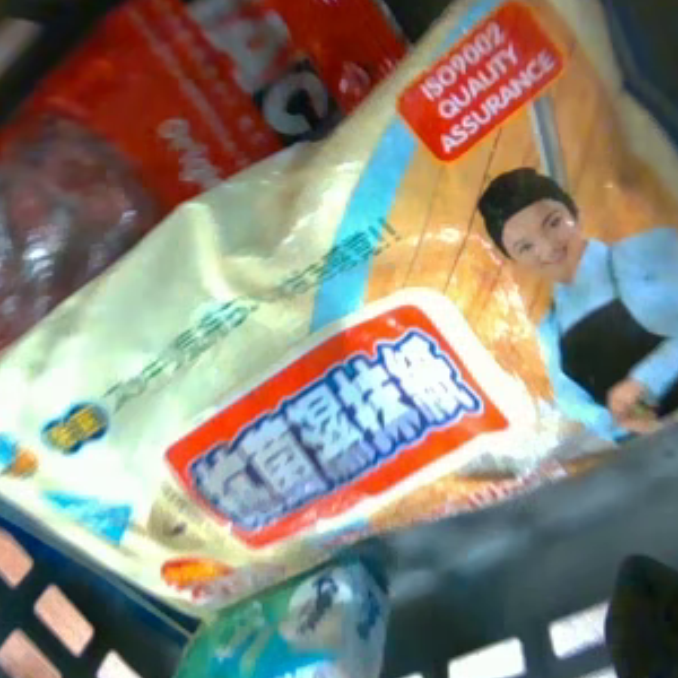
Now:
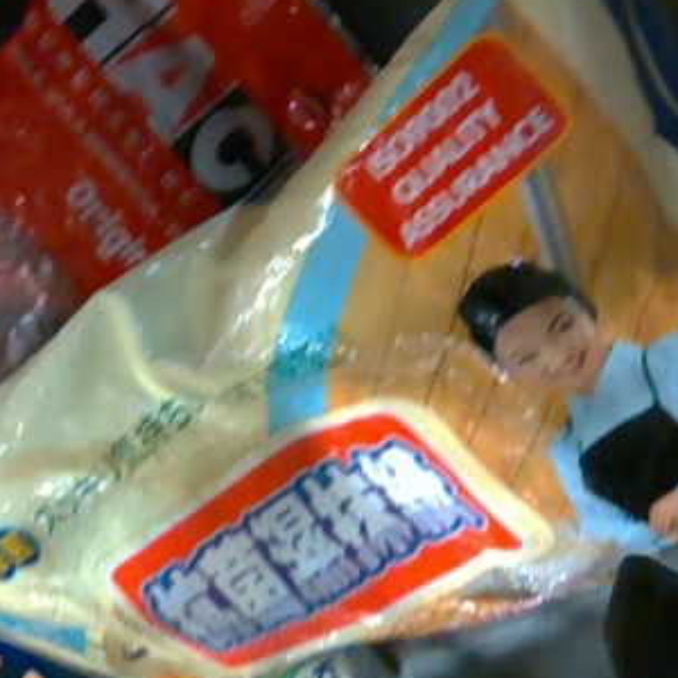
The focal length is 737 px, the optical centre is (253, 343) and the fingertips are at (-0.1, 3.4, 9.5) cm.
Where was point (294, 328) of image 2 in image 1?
[351, 220]
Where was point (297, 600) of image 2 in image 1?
[320, 478]
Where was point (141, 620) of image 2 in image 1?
[184, 495]
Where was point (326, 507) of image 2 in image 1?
[351, 396]
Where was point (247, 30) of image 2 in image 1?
[315, 12]
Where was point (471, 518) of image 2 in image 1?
[469, 404]
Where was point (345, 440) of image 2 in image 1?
[374, 333]
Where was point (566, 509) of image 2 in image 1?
[545, 389]
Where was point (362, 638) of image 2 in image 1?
[372, 518]
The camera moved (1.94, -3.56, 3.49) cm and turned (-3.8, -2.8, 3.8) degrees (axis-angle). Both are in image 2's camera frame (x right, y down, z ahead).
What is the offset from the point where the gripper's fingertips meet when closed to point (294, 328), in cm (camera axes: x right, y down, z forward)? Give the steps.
In image 1: (351, 220)
Lens distortion: small
Corrected for the turn = (351, 220) rotated by (3.8, 2.8, -3.8) degrees = (379, 160)
Disparity in y = 160 - 328 = -168 px
Pixels from centre = 160 - 343 = -183 px
Depth = (focal length × move down - pixels from centre × move ahead) / disparity = (737 × (-3.56) - (-183) × 3.49) / (-168) = (-2623.72 - (-638.67)) / (-168) = -1985.05 / (-168) = 11.8 cm
Right of the camera = (x - centre x) × depth / focal length = (294 - 253) × 11.8 / 737 = 0.7 cm
Down from the camera = (y - centre y) × depth / focal length = (328 - 343) × 11.8 / 737 = -0.2 cm
Offset = (right, down, depth) - fingertips = (0.7, -0.2, 11.8) - (-0.1, 3.4, 9.5) = (0.8, -3.6, 2.3) cm
Would the fingertips close on that exact spot? no
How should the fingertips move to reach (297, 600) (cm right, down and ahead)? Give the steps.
In image 1: (320, 478)
Lens distortion: small
Corrected for the turn = (320, 478) rotated by (3.8, 2.8, -3.8) degrees = (363, 423)
Disparity in y = 423 - 600 = -177 px
Pixels from centre = 423 - 343 = 80 px
Depth = (focal length × move down - pixels from centre × move ahead) / disparity = (737 × (-3.56) - 80 × 3.49) / (-177) = (-2623.72 - 279.2) / (-177) = -2902.92 / (-177) = 16.4 cm
Right of the camera = (x - centre x) × depth / focal length = (297 - 253) × 16.4 / 737 = 1.0 cm
Down from the camera = (y - centre y) × depth / focal length = (600 - 343) × 16.4 / 737 = 5.7 cm
Offset = (right, down, depth) - fingertips = (1.0, 5.7, 16.4) - (-0.1, 3.4, 9.5) = (1.1, 2.3, 6.9) cm
Would the fingertips close on that exact spot? no
